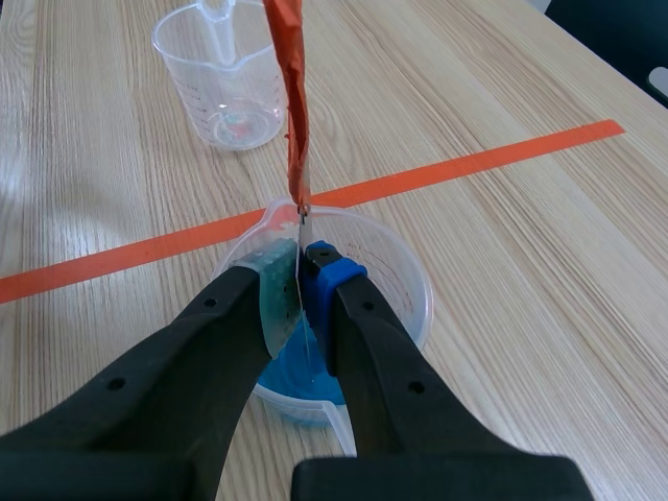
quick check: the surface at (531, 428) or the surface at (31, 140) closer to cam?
the surface at (531, 428)
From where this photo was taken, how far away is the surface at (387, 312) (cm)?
8.8 cm
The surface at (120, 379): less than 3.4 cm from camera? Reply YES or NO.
NO
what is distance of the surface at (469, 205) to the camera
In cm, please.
31.5 cm
